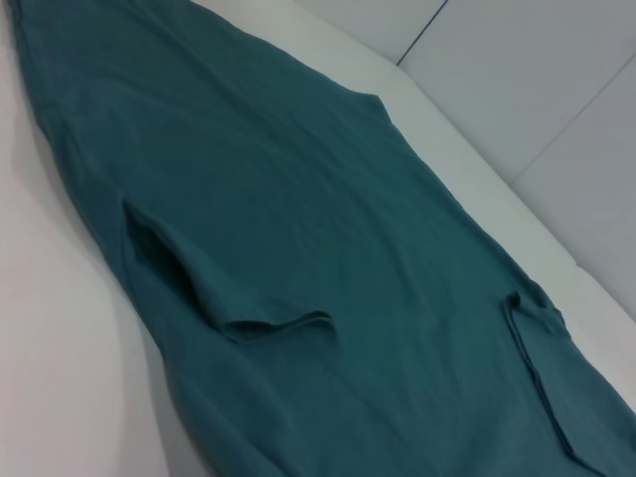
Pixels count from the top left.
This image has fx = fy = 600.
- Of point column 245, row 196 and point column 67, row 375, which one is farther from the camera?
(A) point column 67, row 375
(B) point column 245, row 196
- B
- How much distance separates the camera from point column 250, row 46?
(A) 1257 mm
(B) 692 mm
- B
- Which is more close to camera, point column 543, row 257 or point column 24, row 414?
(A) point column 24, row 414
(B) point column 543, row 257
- A
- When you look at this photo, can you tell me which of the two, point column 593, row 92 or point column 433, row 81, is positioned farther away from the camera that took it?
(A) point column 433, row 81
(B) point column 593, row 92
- A
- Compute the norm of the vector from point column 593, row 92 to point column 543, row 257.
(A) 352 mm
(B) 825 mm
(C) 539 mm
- A
